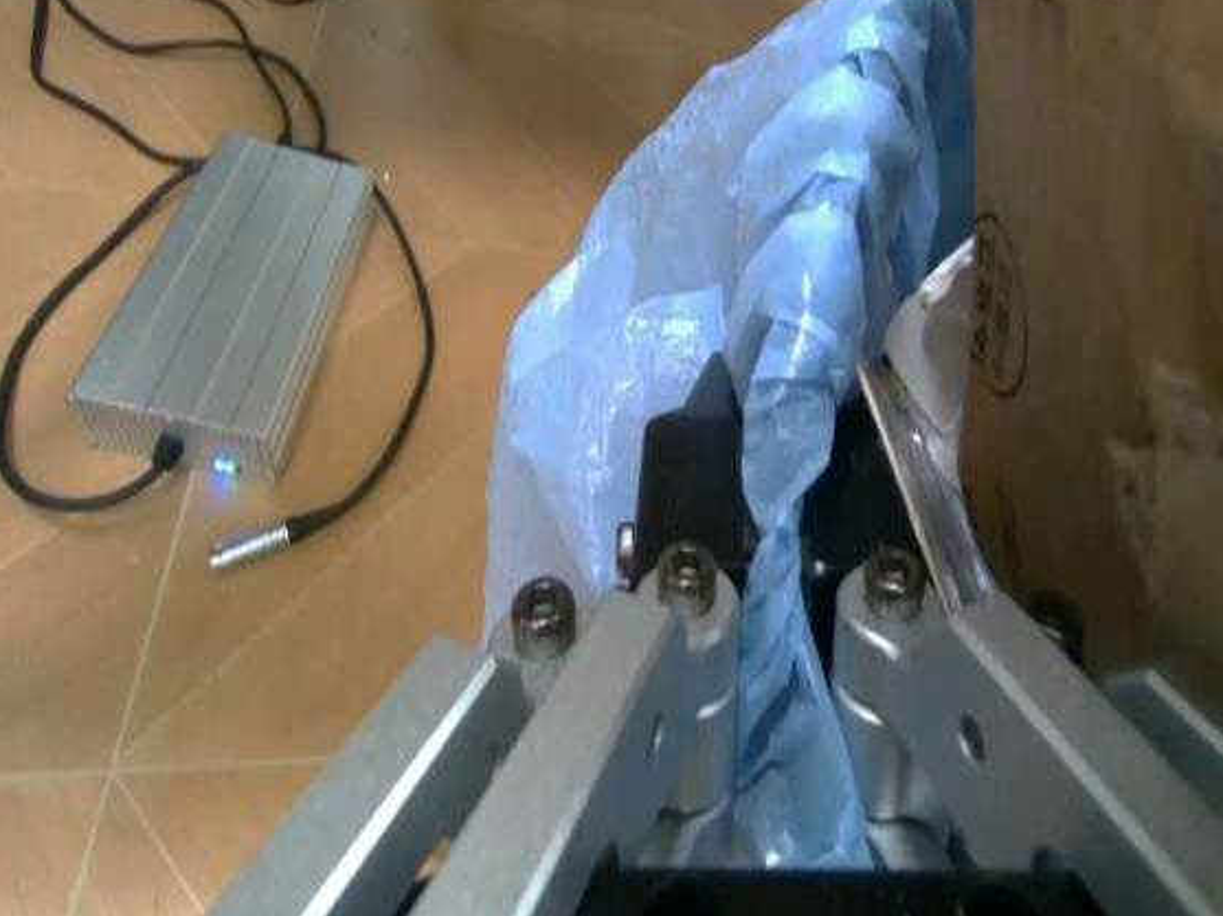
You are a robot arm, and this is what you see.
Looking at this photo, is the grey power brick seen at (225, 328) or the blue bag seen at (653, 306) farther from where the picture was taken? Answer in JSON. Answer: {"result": "grey power brick"}
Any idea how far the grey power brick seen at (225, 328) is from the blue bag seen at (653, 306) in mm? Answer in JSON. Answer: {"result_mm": 552}
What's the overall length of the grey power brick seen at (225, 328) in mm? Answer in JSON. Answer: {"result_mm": 244}
